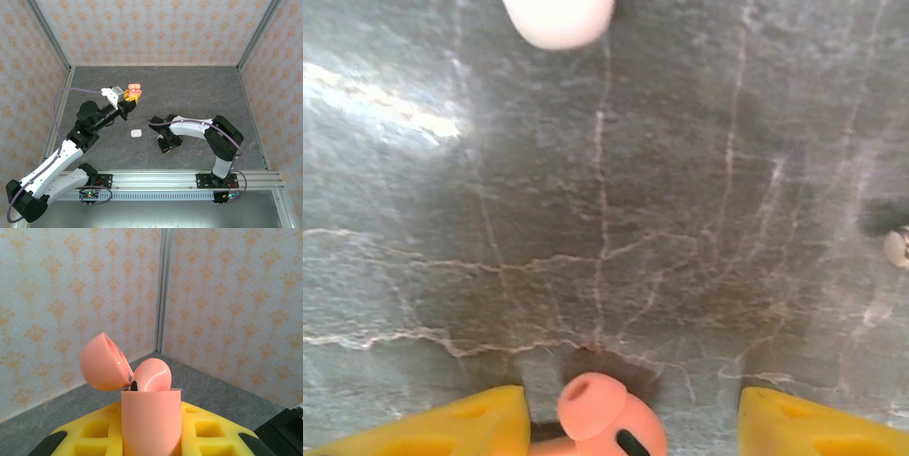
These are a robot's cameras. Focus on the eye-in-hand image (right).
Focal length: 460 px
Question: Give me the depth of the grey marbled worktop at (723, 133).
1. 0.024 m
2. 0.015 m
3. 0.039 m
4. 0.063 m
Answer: 4.

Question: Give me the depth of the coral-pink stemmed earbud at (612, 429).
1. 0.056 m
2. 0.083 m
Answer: 2.

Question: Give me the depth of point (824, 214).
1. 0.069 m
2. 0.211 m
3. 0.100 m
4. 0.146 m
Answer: 1.

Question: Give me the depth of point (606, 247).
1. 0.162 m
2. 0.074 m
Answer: 2.

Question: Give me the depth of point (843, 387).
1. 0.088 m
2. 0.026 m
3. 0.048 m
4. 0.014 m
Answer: 1.

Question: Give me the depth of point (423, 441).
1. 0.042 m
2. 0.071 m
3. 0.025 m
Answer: 2.

